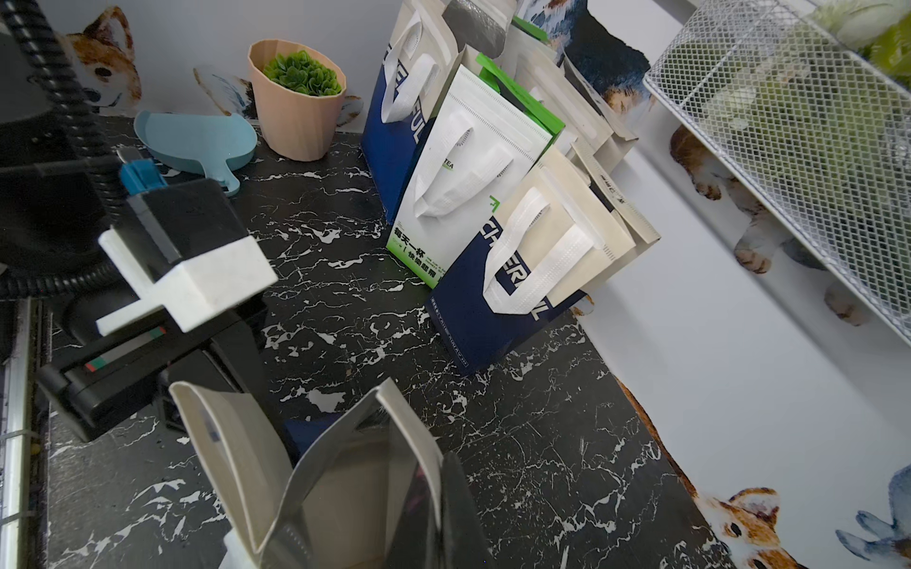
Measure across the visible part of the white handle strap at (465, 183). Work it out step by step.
Real size: about 13.3 cm
Edge pixels: (417, 216), (509, 154)
Size in pixels = sqrt((509 - 417)^2 + (216 - 154)^2) = 111 px
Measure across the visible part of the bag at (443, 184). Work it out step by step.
Real size: about 27.1 cm
Edge pixels: (392, 252), (519, 86)
Size in pixels = sqrt((519 - 392)^2 + (252 - 86)^2) = 209 px
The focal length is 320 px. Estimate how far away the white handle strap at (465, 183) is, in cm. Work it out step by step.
Distance from the camera = focal length * real size / size in pixels = 320 * 13.3 / 111 = 38.3 cm
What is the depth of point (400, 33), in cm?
46.6
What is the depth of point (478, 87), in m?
0.332
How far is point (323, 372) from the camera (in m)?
0.384
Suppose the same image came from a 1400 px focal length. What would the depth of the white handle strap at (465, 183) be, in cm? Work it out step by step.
Distance from the camera = focal length * real size / size in pixels = 1400 * 13.3 / 111 = 167.7 cm
